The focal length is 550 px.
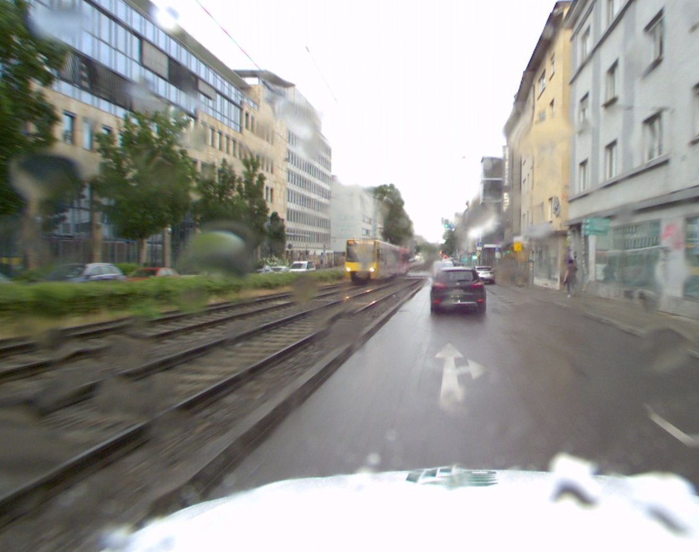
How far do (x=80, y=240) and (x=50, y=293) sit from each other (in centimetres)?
2131

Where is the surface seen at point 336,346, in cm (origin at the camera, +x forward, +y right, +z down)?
(1029, -14, 127)

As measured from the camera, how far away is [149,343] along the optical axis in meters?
11.5

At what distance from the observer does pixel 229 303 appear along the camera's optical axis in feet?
69.8

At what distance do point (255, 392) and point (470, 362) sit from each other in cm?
337

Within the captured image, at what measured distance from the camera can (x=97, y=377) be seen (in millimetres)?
8406

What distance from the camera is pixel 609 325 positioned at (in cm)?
1272

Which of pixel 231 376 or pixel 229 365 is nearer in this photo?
pixel 231 376

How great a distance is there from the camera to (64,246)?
32.4m

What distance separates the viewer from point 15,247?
97.7 feet

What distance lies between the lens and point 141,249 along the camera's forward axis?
3315cm

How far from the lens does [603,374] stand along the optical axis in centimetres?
728

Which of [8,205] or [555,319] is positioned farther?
[8,205]

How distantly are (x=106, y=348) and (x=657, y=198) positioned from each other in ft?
45.9

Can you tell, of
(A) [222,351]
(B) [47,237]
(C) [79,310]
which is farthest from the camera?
(B) [47,237]

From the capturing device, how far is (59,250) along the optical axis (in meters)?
32.1

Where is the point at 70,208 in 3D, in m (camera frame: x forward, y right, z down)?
(32.77, -14.58, -3.67)

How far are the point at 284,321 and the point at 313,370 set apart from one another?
719 centimetres

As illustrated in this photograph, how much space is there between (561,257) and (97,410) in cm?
2655

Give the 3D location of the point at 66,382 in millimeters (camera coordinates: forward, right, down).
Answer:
(8015, -3583, 1366)

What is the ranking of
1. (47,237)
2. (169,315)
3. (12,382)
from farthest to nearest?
(47,237) > (169,315) > (12,382)

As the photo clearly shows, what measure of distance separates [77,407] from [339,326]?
303 inches
